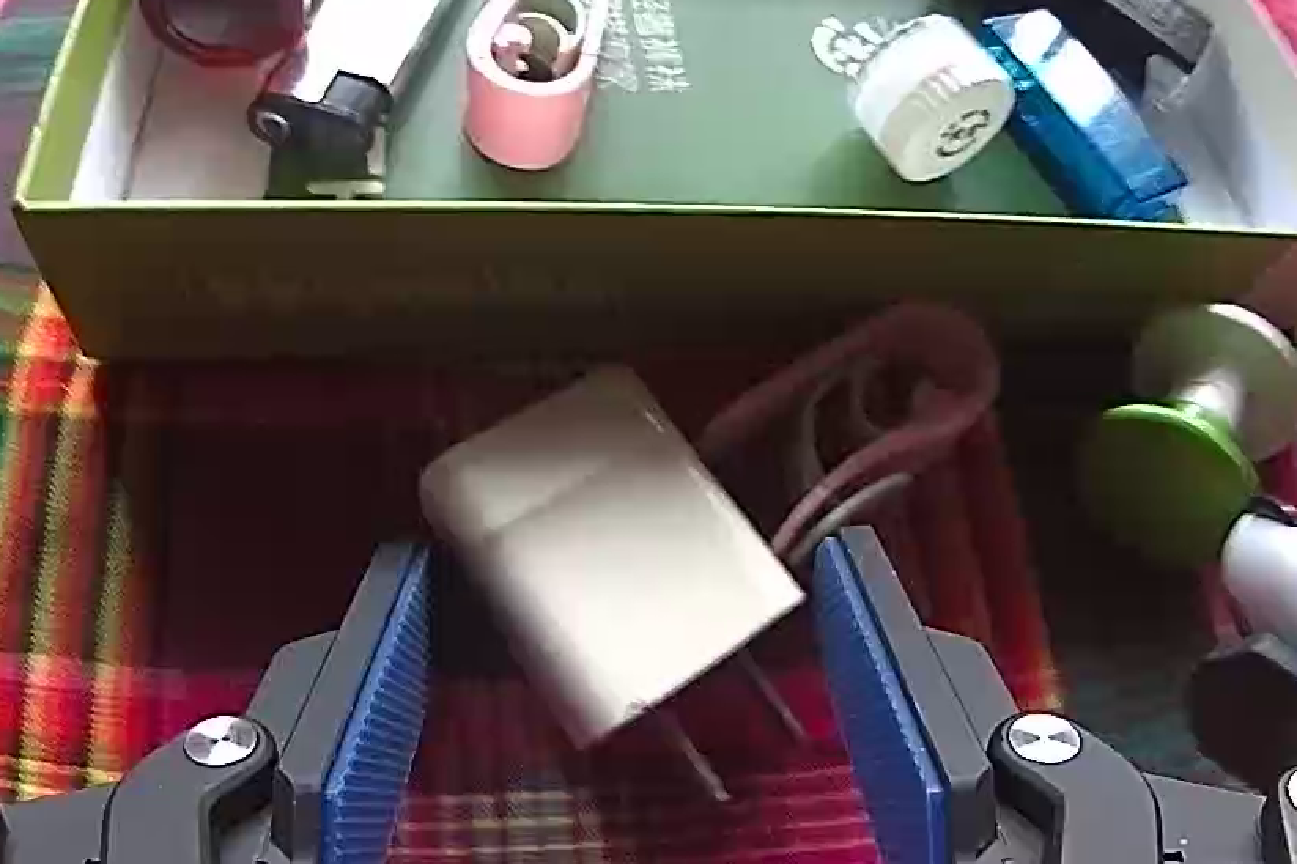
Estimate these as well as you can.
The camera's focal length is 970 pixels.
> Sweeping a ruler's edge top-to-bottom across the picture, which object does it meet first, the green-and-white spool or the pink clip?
the pink clip
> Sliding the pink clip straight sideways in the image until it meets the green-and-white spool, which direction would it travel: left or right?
right
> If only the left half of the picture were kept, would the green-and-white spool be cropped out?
yes
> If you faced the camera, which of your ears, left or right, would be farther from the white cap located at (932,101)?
right
